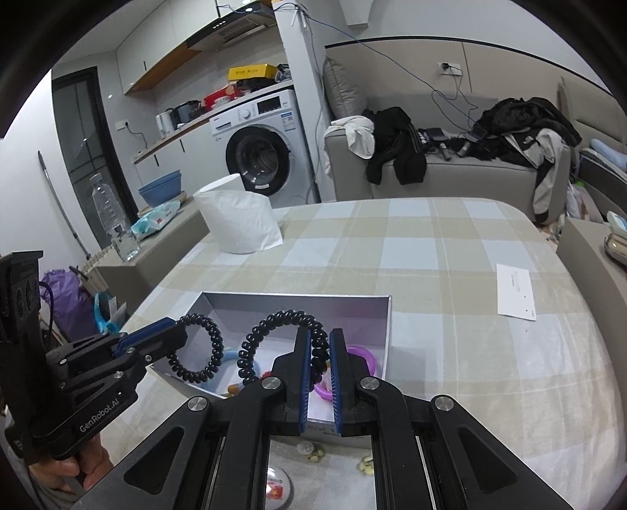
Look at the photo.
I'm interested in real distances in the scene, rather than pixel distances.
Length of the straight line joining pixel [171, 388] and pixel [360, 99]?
~1556 mm
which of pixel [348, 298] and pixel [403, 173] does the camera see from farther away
Farther: pixel [403, 173]
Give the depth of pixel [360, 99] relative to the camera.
I'd estimate 1158 mm.
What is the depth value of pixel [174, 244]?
Its depth is about 484 mm.
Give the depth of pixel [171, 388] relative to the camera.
I'd estimate 205 mm.
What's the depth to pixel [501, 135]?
The camera is 855 mm from pixel [501, 135].
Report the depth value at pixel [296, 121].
About 1164 mm.
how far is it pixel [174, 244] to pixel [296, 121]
Roughly 1060 mm in a straight line.
